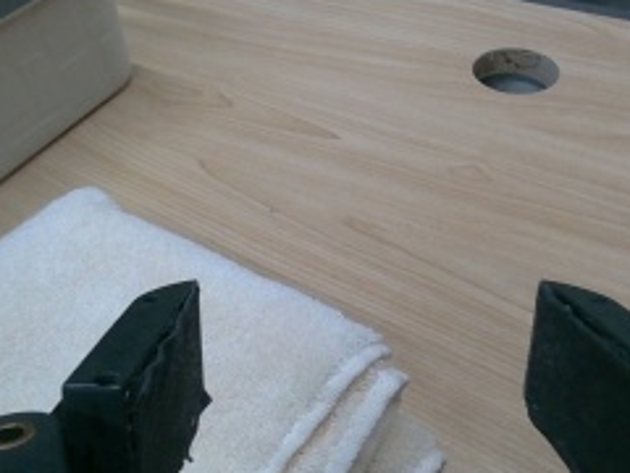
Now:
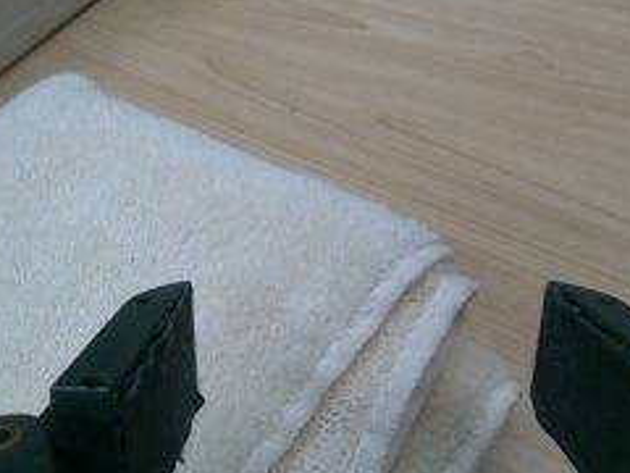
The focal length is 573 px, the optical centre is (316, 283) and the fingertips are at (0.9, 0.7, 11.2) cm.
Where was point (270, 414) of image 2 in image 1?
out of view
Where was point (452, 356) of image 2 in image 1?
[390, 431]
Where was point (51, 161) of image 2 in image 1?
[76, 267]
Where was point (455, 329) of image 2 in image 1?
[390, 411]
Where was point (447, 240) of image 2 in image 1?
[393, 332]
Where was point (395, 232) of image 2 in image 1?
[345, 336]
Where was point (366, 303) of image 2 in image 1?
[321, 392]
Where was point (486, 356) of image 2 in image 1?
[418, 430]
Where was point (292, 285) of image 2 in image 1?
[265, 375]
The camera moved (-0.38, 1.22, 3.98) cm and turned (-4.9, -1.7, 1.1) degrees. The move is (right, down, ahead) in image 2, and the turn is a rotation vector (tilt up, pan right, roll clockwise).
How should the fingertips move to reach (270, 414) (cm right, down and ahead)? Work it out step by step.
In image 1: out of view, so can't triangulate
Estimated depth: about 11.4 cm
Right of the camera = (x - centre x) * depth / focal length = (270 - 316) * 11.4 / 573 = -0.9 cm
Down from the camera = (y - centre y) * depth / focal length = (414 - 283) * 11.4 / 573 = 2.6 cm
Offset = (right, down, depth) - fingertips = (-0.9, 2.6, 11.4) - (0.9, 0.7, 11.2) = (-1.8, 1.9, 0.2) cm
Between the fingers? no
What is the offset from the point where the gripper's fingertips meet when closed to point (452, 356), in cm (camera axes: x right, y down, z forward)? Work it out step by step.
In image 1: (390, 431)
Lens distortion: small
Corrected for the turn = (390, 431) rotated by (4.9, 1.7, -1.1) degrees = (408, 379)
Disparity in x = 408 - 452 = -44 px
Pixels from centre = 408 - 316 = 92 px
Depth = (focal length * move right - pixels from centre * move ahead) / disparity = (573 * (-0.38) - 92 * 3.98) / (-44) = (-217.74 - 366.16) / (-44) = -583.9 / (-44) = 13.3 cm
Right of the camera = (x - centre x) * depth / focal length = (452 - 316) * 13.3 / 573 = 3.2 cm
Down from the camera = (y - centre y) * depth / focal length = (356 - 283) * 13.3 / 573 = 1.7 cm
Offset = (right, down, depth) - fingertips = (3.2, 1.7, 13.3) - (0.9, 0.7, 11.2) = (2.3, 1.0, 2.1) cm
Between the fingers? no
